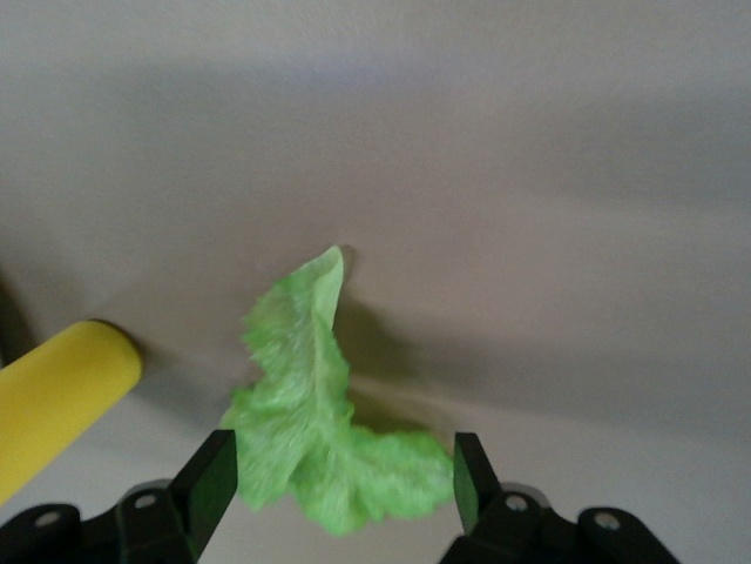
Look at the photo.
[request] my fingertips and the leaf located at (350, 476), less than 0.04 m apart? Answer yes or no.
[reply] No.
